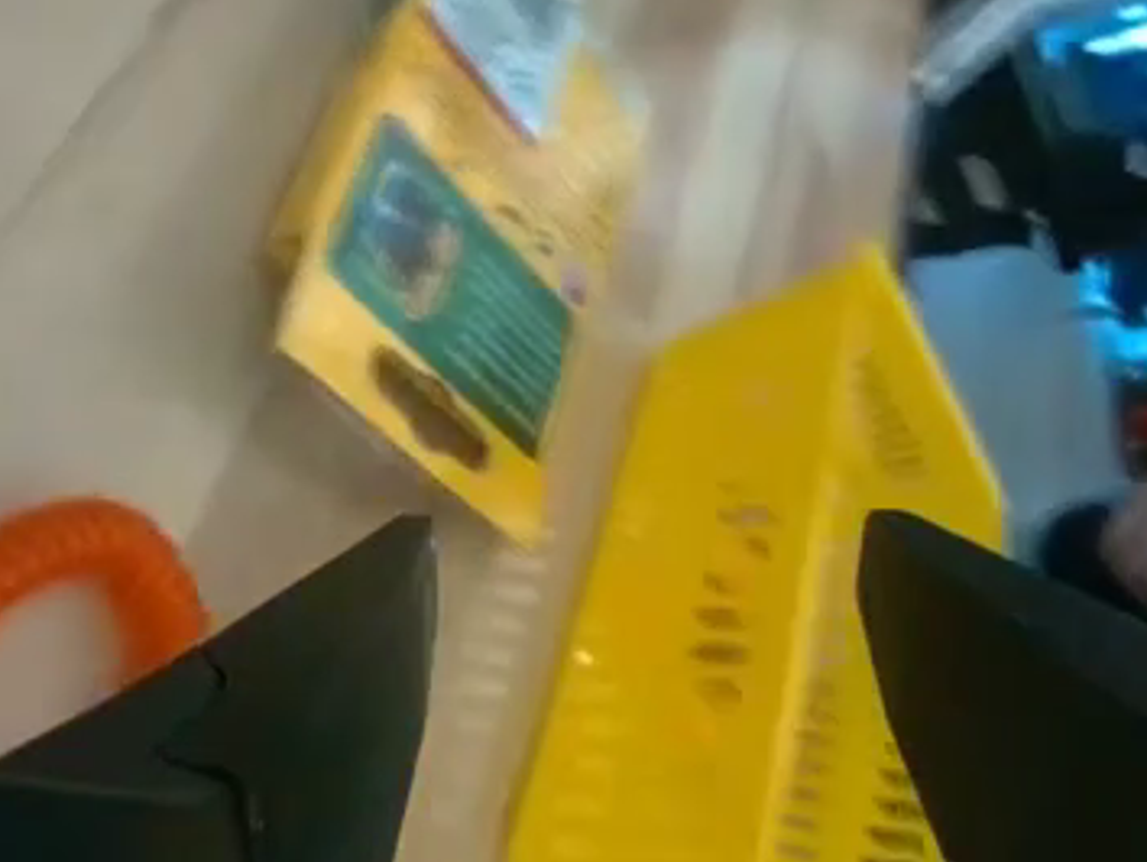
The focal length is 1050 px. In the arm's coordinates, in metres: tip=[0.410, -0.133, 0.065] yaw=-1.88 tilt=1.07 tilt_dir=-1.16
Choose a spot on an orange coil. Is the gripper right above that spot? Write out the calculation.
Orange coil: at (82, 539)
Going straight down, the gripper lands at: (220, 590)
Gap right in the image ~ -0.026 m
Gap up in the image ~ 0.004 m
Image right, in the arm's axes = (cos(yaw), sin(yaw)) = (cos(-1.88), sin(-1.88)) = (-0.304, -0.953)
Image up, in the arm's axes = (-sin(yaw), cos(yaw)) = (0.953, -0.304)
Move = gap right * image right + gap up * image up = -0.026 * (-0.304, -0.953) + 0.004 * (0.953, -0.304) = (0.012, 0.024) m
Target = tip + move = (0.410, -0.133) + (0.012, 0.024) = (0.422, -0.109) m
Distance to move = sqrt(0.012**2 + 0.024**2) = 0.027 m
Lined up (within 0.02 m)? 0.027 >= 0.02, so no
